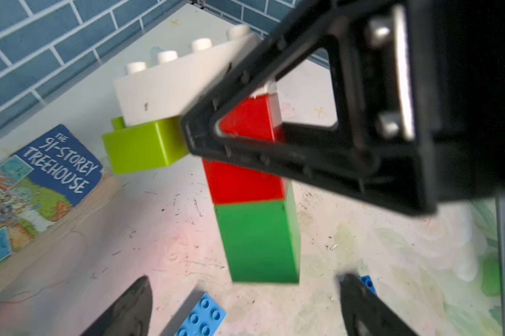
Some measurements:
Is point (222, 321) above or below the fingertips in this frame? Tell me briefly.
Point (222, 321) appears below the fingertips in the frame.
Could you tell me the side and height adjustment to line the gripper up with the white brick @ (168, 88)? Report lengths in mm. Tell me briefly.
Move 34 millimetres to the left and 66 millimetres up.
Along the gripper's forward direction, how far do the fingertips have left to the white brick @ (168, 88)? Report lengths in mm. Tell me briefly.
Estimated 37 millimetres.
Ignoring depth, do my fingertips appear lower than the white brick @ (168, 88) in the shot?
Yes.
